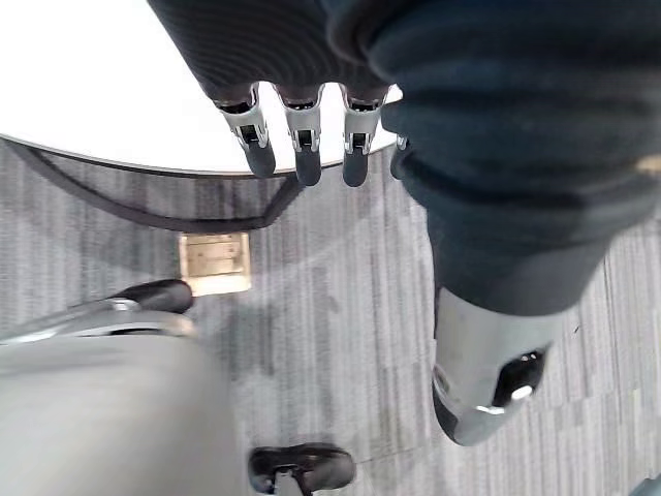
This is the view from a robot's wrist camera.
Estimate the camera's range to the spot at pixel 311,237.
A. 94.2 centimetres B. 65.2 centimetres
B. 65.2 centimetres
Measure how far the spot at pixel 311,237 and the spot at pixel 87,279 are from each other.
A. 10.7 centimetres B. 16.6 centimetres C. 25.9 centimetres D. 40.4 centimetres
D. 40.4 centimetres
At what distance from the camera does the spot at pixel 501,16 appear?
A. 4.2 centimetres B. 0.9 centimetres C. 2.0 centimetres
A. 4.2 centimetres
How much larger is the depth of the spot at pixel 405,270 than that of the spot at pixel 87,279?
A. 24.5 centimetres B. 12.4 centimetres C. 17.4 centimetres
C. 17.4 centimetres
Which is the more faraway one, the spot at pixel 400,121 or the spot at pixel 36,242?
A. the spot at pixel 36,242 B. the spot at pixel 400,121
A. the spot at pixel 36,242
Estimate how far from the lens the spot at pixel 416,192 is.
A. 11.2 centimetres B. 7.7 centimetres
B. 7.7 centimetres
